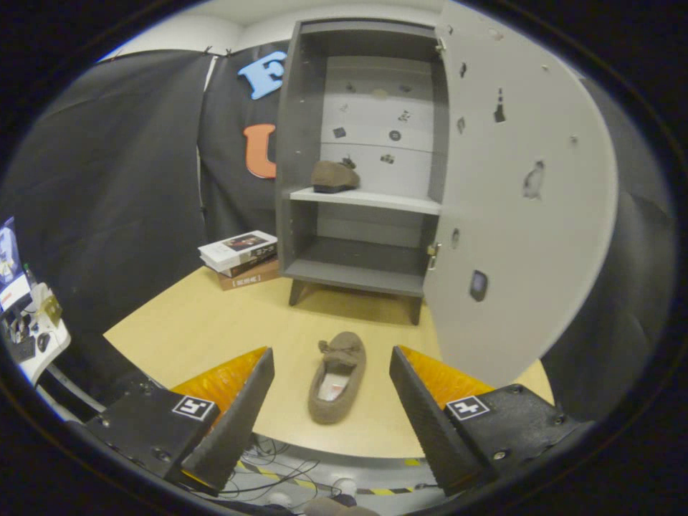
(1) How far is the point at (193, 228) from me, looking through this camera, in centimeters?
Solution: Somewhere near 99cm.
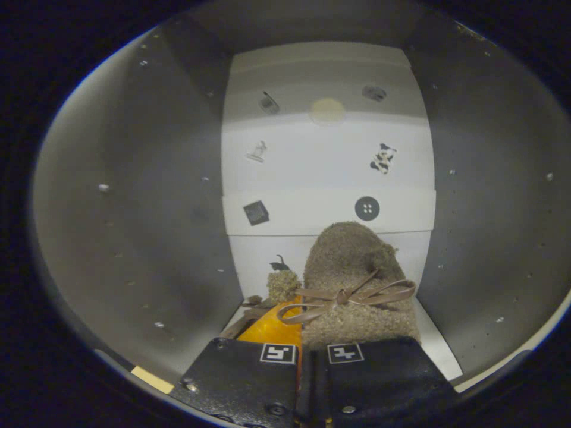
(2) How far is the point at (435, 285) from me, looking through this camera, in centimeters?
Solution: Somewhere near 22cm.
